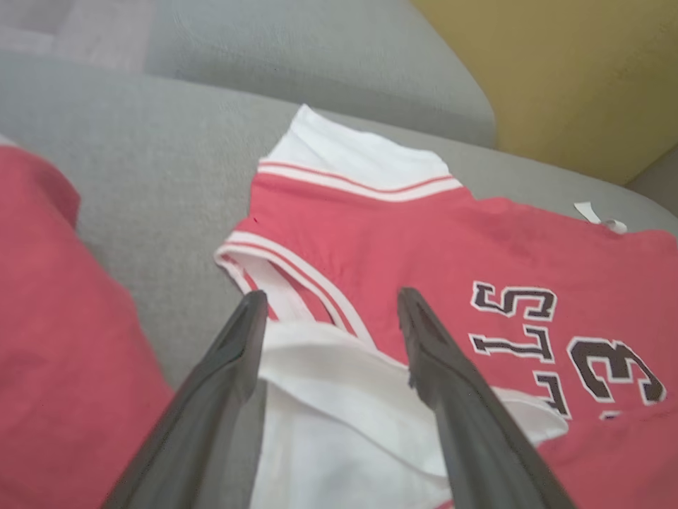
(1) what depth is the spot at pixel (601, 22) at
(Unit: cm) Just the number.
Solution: 52.1
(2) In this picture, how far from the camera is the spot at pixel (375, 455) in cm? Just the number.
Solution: 12.4
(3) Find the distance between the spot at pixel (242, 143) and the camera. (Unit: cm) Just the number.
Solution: 24.5
